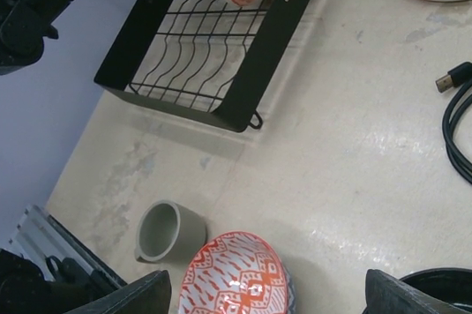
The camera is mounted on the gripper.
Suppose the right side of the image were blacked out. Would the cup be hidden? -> No
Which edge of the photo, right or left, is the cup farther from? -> Right
